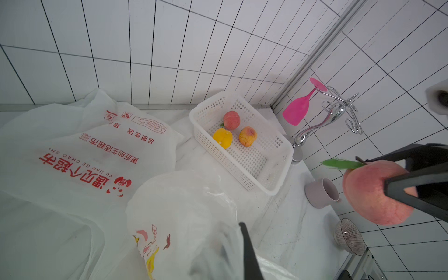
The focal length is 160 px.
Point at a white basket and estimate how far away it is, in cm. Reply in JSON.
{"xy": [259, 163], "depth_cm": 62.8}
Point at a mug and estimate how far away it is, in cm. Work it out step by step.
Position in the image: (321, 190)
Edges: (307, 199), (335, 186)
Size in pixels = sqrt((335 - 307)^2 + (199 - 186)^2) = 31 px
Real size: about 12.1 cm
Depth = focal length * real size / size in pixels = 160 * 12.1 / 31 = 62.5 cm
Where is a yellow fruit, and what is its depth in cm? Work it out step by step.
Position in the image: (223, 136)
Edges: (216, 130), (231, 143)
Size in pixels = sqrt((231 - 216)^2 + (143 - 130)^2) = 20 px
Real size: about 6.6 cm
Depth = focal length * real size / size in pixels = 160 * 6.6 / 20 = 52.8 cm
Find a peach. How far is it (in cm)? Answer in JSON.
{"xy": [385, 211], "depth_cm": 17.3}
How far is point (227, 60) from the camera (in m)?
0.562
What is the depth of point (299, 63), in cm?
75.8
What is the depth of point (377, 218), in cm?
18.0
